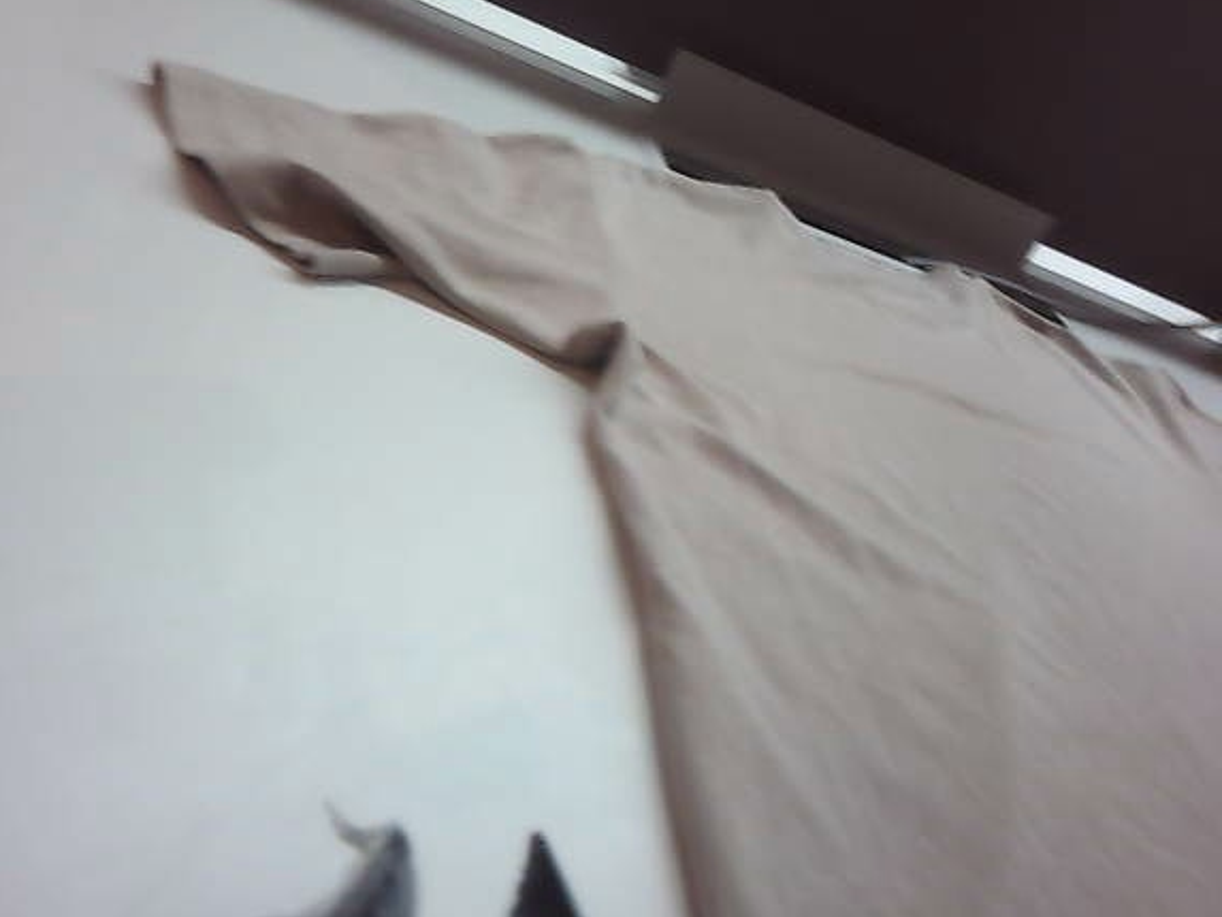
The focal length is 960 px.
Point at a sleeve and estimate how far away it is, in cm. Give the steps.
Location: (489, 220)
Edge pixels: (165, 112), (610, 268)
Span in the image = sqrt((610 - 165)**2 + (268 - 112)**2) = 472 px
Actual span ~ 21.7 cm
Distance = focal length * actual span / span in the image = 960 * 21.7 / 472 = 44.1 cm
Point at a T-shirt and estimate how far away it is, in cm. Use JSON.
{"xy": [920, 529], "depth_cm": 42.7}
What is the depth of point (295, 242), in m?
0.391
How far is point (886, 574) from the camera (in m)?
0.392
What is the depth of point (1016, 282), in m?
0.805
